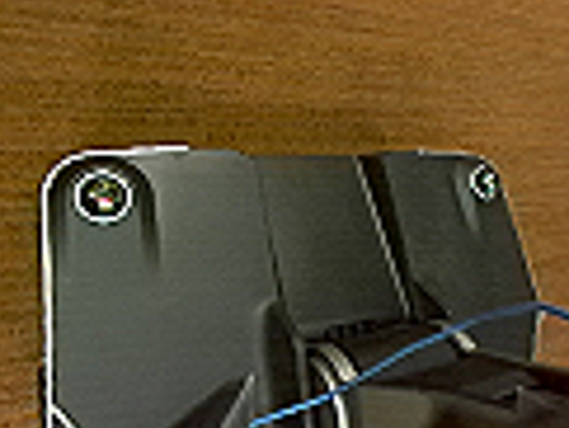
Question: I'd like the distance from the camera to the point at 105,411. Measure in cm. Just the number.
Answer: 41.4

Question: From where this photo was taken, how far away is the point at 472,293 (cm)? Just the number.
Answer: 59.2

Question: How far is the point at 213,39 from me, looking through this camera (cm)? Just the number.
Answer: 84.7

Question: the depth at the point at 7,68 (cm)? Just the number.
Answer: 73.0

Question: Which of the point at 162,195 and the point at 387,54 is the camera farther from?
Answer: point at 387,54

